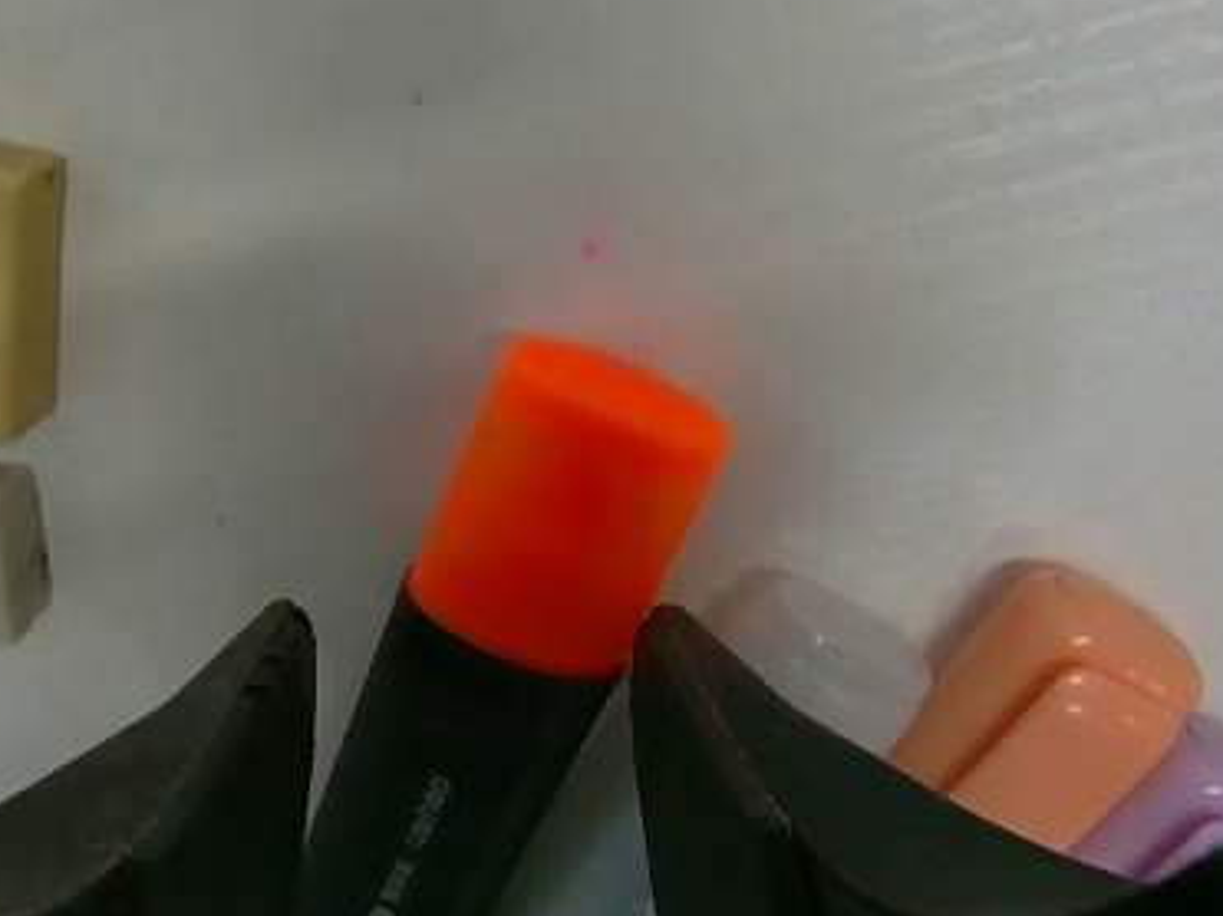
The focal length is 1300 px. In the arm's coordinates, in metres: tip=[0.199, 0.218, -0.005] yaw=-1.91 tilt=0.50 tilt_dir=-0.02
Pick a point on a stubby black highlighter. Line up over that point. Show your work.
Stubby black highlighter: pixel (588, 469)
Going straight down, the gripper lands at: (473, 633)
Gap right in the image ≈ 0.014 m
Gap up in the image ≈ 0.024 m
Image right, in the arm's axes = (cos(yaw), sin(yaw)) = (cos(-1.91), sin(-1.91)) = (-0.333, -0.943)
Image up, in the arm's axes = (-sin(yaw), cos(yaw)) = (0.943, -0.333)
Move = gap right × image right + gap up × image up = 0.014 × (-0.333, -0.943) + 0.024 × (0.943, -0.333) = (0.018, -0.021) m
Goal = tip + move = (0.199, 0.218) + (0.018, -0.021) = (0.217, 0.197) m
Length of the move = √(0.018² + (-0.021)²) = 0.028 m
Lined up before the move (within 0.02 m)? 0.028 ≥ 0.02, so no
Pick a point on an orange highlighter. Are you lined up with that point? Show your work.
Orange highlighter: pixel (1063, 700)
Going straight down, the gripper lands at: (473, 633)
Gap right in the image ≈ 0.064 m
Gap up in the image ≈ -0.002 m
Image right, in the arm's axes = (cos(yaw), sin(yaw)) = (cos(-1.91), sin(-1.91)) = (-0.333, -0.943)
Image up, in the arm's axes = (-sin(yaw), cos(yaw)) = (0.943, -0.333)
Move = gap right × image right + gap up × image up = 0.064 × (-0.333, -0.943) + (-0.002) × (0.943, -0.333) = (-0.023, -0.060) m
Goal = tip + move = (0.199, 0.218) + (-0.023, -0.060) = (0.176, 0.158) m
Length of the move = √((-0.023)² + (-0.060)²) = 0.064 m
Lined up (within 0.02 m)? 0.064 ≥ 0.02, so no
